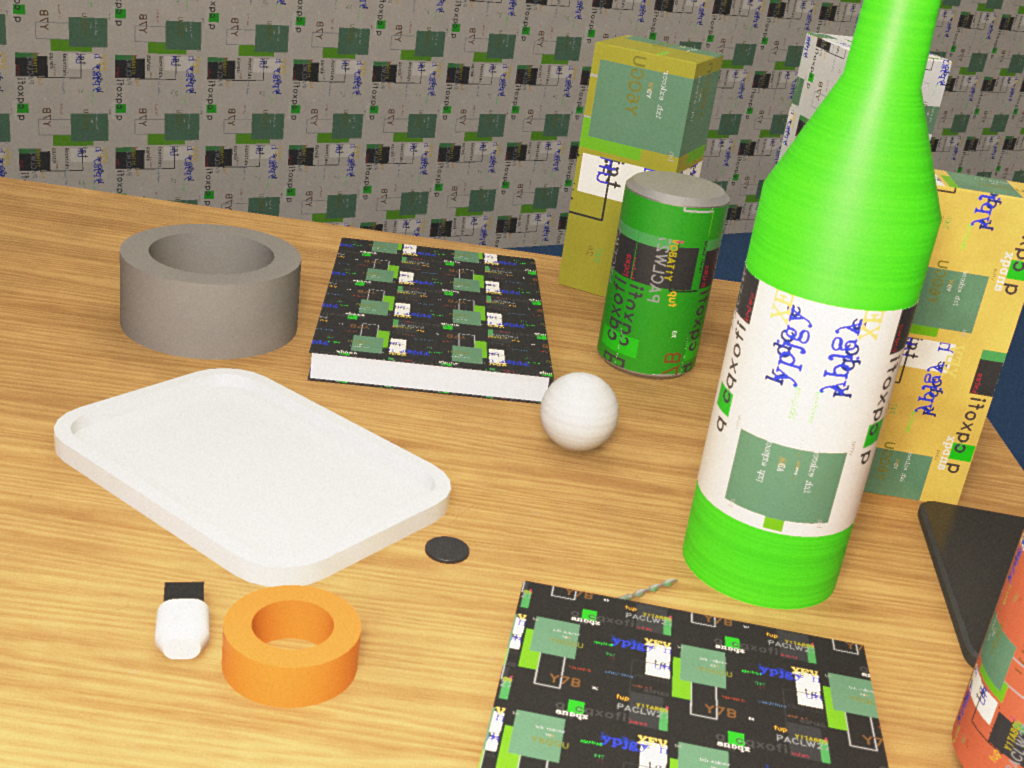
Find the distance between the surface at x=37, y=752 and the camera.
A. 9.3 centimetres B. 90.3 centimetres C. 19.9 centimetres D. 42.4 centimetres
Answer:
D
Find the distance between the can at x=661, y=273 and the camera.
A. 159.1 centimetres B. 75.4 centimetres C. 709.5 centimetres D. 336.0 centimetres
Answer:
B
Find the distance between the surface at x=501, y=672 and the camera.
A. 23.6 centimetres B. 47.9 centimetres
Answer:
B
